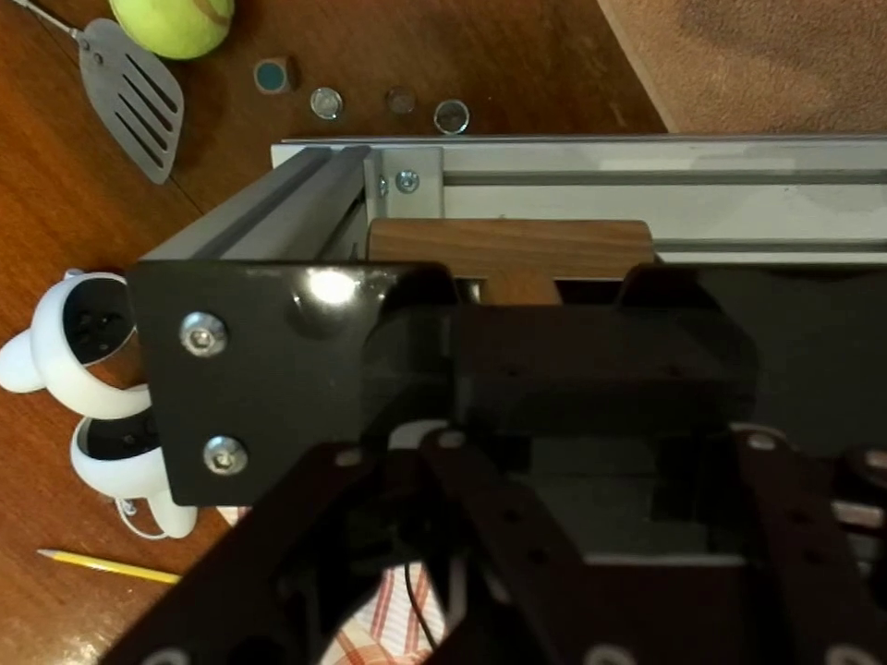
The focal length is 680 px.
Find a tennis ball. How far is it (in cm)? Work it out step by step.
Pixel: (178, 29)
Edges: (124, 30), (228, 30)
Apparent size = 228 - 124 = 104 px
Actual size ~ 5.3 cm
Distance = focal length * actual size / apparent size = 680 * 5.3 / 104 = 34.7 cm
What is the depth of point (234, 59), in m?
0.412
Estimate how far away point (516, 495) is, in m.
0.101
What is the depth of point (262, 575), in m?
0.090
